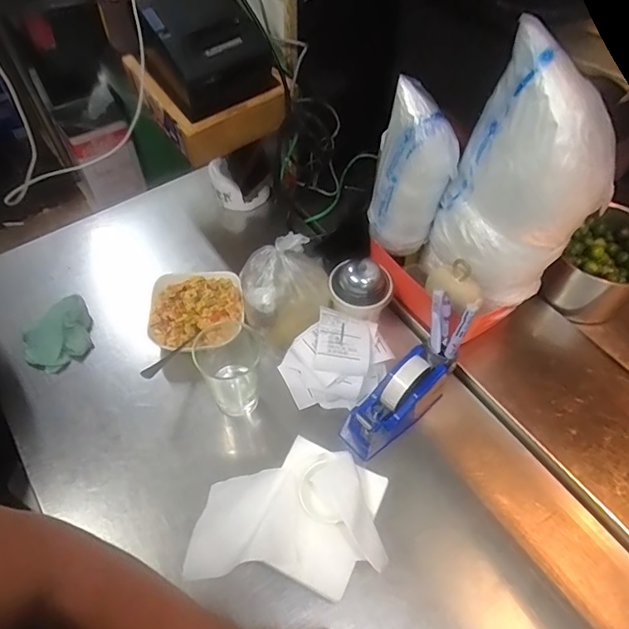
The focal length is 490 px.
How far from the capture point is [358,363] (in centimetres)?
71.5

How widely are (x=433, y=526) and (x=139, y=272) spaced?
2.137ft

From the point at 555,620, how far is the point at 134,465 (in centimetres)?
56.9

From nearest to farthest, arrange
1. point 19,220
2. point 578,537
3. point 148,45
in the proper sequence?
point 578,537 < point 148,45 < point 19,220

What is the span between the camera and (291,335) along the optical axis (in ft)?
2.46

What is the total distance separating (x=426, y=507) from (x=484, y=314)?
282 mm

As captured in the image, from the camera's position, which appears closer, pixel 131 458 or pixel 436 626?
pixel 436 626

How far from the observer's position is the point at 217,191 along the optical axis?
0.96 meters

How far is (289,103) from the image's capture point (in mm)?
798

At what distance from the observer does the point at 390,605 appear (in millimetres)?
584

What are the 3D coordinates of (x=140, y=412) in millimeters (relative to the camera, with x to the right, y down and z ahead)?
(-260, 146, 725)

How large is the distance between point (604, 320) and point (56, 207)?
2108 millimetres

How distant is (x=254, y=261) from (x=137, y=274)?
0.936 ft

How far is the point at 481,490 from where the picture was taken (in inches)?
26.56

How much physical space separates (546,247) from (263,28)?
50.5cm

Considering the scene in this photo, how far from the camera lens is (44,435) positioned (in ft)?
2.31

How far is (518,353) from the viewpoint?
80.7cm

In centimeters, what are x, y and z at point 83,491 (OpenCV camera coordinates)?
(-30.9, 23.7, 64.4)

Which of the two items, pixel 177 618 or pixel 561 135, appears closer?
pixel 177 618

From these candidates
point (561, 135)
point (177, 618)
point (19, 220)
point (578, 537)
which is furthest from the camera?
point (19, 220)

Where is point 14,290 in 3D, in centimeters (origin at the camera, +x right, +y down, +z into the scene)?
(-53.7, -4.2, 87.2)

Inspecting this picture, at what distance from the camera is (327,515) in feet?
1.87

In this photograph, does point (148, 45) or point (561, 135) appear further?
point (148, 45)
